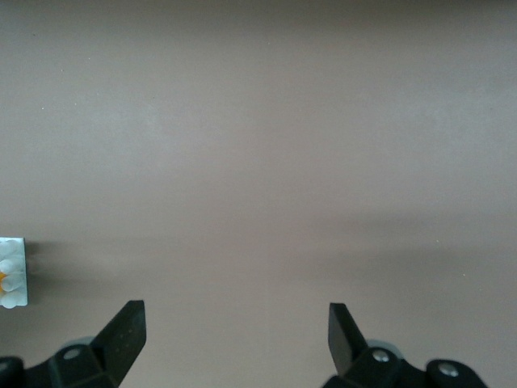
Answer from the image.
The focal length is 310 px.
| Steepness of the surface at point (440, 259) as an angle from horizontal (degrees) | 0 degrees |
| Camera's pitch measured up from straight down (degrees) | 6 degrees |
